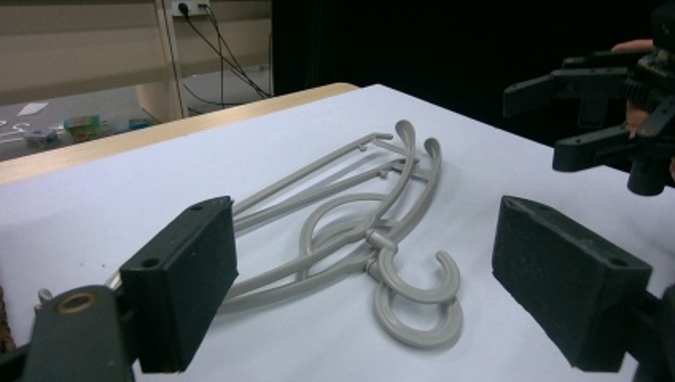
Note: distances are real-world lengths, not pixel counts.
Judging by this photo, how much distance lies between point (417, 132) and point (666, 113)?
32.2 cm

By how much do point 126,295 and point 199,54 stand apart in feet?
5.816

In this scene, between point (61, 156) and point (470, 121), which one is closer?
point (61, 156)

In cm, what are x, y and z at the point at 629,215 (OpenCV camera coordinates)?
(32.9, 2.8, 38.6)

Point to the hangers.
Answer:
(335, 215)

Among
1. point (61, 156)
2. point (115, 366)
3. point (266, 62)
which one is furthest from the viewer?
point (266, 62)

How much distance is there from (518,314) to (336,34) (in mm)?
1364

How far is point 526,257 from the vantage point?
0.088 m

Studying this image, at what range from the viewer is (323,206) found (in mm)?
323

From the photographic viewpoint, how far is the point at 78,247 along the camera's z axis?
0.931 ft

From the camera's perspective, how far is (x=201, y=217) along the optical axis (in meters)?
0.085

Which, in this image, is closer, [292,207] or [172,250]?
[172,250]

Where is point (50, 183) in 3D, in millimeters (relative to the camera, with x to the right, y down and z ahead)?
(-293, -7, 349)

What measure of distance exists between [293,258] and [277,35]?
4.347 feet

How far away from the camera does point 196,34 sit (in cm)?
154.2

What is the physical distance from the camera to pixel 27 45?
1207mm

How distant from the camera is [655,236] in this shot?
1.177 feet

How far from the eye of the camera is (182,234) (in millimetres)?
76
